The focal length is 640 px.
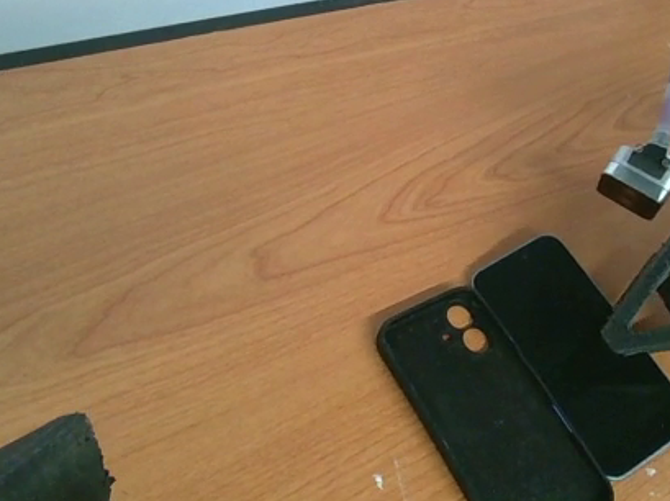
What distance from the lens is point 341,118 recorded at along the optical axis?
18.38 inches

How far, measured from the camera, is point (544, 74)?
53.5cm

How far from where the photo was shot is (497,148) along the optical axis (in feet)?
1.57

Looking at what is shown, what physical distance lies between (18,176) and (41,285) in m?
0.08

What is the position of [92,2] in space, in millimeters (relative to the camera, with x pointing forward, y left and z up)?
(467, 173, 178)

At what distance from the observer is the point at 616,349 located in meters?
0.33

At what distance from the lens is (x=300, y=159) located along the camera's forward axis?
1.447ft

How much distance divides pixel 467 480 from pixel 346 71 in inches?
12.22

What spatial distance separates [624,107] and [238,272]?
368 millimetres

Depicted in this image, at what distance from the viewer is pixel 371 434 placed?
35.0 centimetres

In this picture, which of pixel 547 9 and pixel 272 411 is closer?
pixel 272 411

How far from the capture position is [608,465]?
1.159ft

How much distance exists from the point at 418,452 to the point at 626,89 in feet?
1.27

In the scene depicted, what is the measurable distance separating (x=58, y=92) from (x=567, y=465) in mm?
393

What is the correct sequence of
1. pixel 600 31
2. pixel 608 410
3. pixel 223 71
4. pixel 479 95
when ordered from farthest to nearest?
1. pixel 600 31
2. pixel 479 95
3. pixel 223 71
4. pixel 608 410

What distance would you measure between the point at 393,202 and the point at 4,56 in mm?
292

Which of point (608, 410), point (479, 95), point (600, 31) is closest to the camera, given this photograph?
point (608, 410)

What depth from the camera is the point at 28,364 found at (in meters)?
0.34

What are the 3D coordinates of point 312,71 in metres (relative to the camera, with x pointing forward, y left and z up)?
(0.488, 0.017, 0.137)

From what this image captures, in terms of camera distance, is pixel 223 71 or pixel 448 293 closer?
pixel 448 293

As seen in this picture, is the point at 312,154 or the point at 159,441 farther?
the point at 312,154

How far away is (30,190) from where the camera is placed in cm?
39.5

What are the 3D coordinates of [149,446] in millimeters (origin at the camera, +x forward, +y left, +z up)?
(330, 90, -96)
